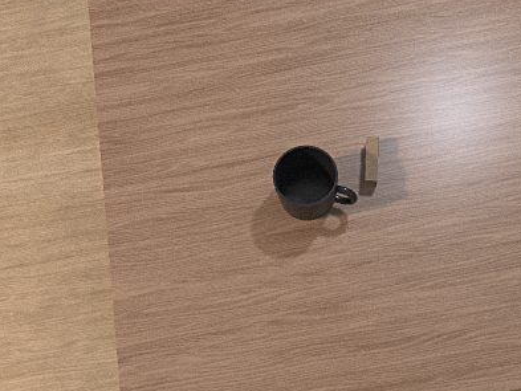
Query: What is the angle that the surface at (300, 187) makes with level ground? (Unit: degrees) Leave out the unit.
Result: 0
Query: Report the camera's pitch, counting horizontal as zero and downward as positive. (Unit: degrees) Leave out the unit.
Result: 69
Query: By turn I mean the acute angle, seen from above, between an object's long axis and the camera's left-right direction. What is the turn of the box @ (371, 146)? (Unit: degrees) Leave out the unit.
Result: 85
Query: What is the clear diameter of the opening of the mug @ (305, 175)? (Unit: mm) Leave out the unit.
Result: 78
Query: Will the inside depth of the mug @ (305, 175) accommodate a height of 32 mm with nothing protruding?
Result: yes
